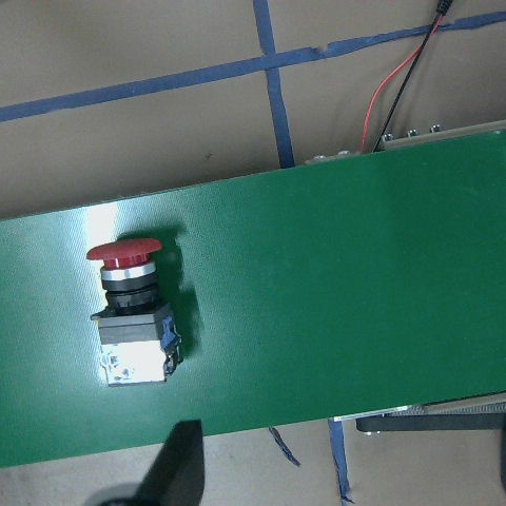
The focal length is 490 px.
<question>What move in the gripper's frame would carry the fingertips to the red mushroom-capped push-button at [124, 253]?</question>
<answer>Left: 4.6 in / up: 1.9 in / forward: 4.5 in</answer>
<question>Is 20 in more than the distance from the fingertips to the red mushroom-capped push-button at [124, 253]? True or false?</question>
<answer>True</answer>
